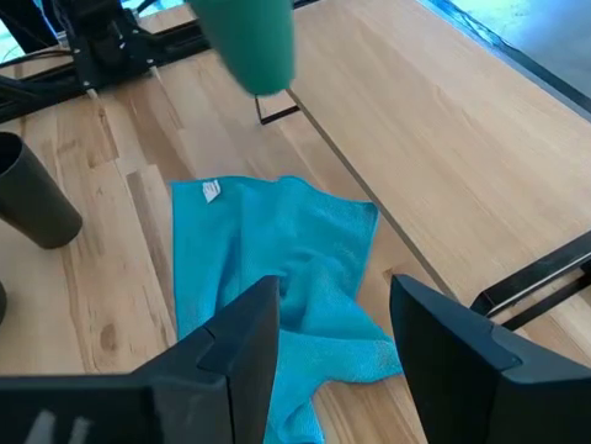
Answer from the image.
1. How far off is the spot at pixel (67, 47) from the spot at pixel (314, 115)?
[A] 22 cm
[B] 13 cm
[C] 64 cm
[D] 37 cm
[C]
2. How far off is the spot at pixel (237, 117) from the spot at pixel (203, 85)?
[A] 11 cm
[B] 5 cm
[A]
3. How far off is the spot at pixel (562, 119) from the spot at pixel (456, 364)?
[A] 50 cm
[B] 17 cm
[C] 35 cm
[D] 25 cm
[C]
